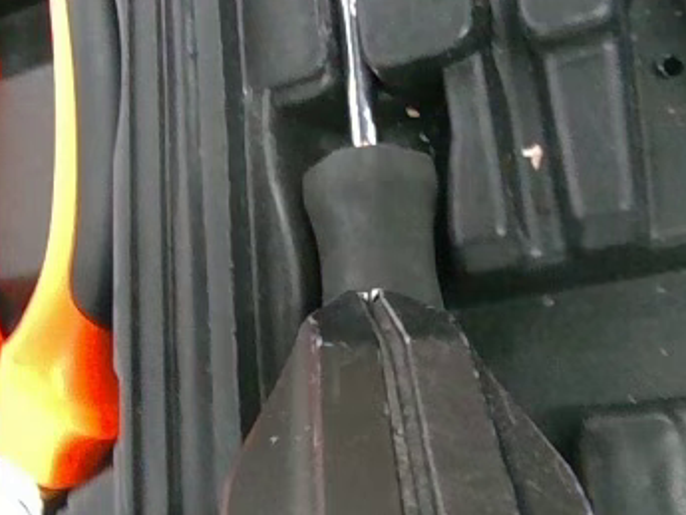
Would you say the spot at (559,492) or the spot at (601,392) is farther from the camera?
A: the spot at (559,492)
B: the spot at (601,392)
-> B
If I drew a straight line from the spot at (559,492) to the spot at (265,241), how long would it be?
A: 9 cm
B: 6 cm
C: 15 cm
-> B
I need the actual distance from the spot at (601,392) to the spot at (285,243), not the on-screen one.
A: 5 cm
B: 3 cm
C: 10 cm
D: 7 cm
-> A
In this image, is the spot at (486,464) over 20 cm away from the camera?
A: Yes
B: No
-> B
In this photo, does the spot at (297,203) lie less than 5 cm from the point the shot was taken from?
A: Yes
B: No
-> B
